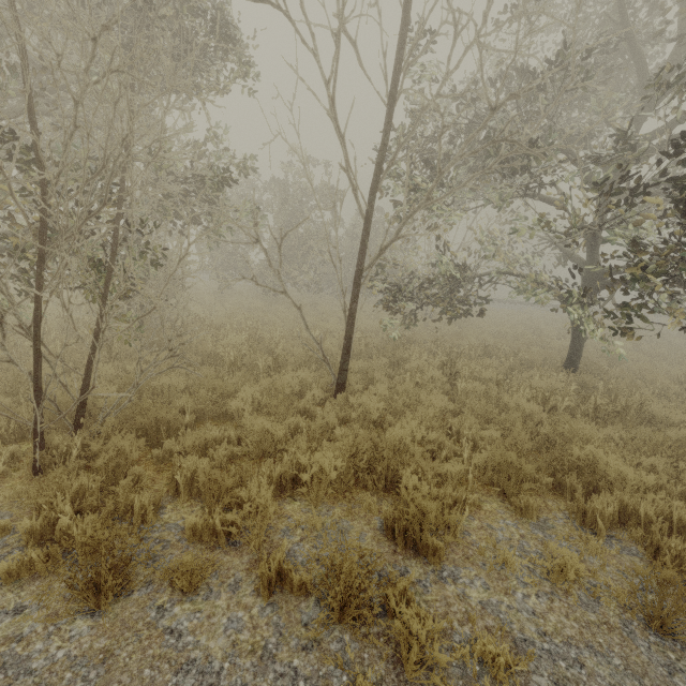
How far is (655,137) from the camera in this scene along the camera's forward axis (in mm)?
8164

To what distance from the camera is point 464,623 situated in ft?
9.41

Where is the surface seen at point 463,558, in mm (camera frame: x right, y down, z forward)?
(1235, 2213, 3514)

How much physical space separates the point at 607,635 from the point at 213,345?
26.6 feet

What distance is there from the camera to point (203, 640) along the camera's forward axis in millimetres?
2535

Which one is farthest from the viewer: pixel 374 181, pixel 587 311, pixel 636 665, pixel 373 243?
pixel 373 243

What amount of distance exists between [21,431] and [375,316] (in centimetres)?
1363

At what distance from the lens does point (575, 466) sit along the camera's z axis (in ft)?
16.6

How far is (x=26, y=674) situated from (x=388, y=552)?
2.82 meters

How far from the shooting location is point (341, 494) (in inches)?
175

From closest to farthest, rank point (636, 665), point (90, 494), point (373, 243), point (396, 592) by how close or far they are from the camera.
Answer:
point (396, 592)
point (636, 665)
point (90, 494)
point (373, 243)

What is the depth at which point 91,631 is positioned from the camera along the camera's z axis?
2512mm

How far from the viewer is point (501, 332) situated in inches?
580

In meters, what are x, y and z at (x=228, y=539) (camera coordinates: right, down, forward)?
(-1.15, 1.97, 3.44)

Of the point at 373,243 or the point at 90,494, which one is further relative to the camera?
the point at 373,243

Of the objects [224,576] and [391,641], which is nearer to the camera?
[391,641]

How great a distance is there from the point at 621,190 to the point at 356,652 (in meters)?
6.91

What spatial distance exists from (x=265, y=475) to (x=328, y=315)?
35.8ft

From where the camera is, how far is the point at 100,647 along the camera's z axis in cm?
242

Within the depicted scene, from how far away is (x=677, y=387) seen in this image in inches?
376

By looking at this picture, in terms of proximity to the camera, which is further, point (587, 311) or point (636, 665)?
point (587, 311)

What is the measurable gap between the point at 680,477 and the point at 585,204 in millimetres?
4294

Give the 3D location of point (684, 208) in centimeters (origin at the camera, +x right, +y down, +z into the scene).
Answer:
(482, -190, 484)
